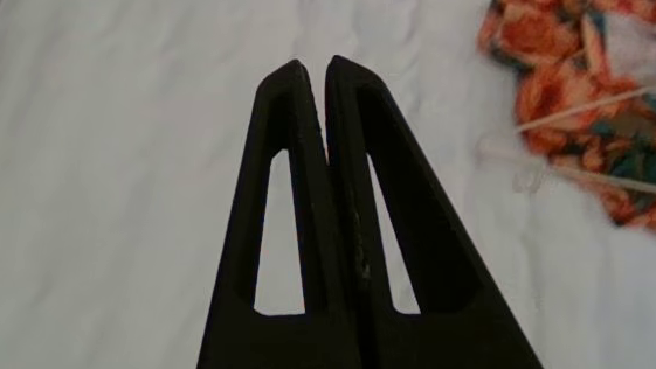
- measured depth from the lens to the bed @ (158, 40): 756 mm
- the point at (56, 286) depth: 616 mm
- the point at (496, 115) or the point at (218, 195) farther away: the point at (496, 115)
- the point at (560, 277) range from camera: 727 mm
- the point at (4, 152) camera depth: 657 mm
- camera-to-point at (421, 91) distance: 797 mm
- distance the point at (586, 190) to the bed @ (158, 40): 453 mm
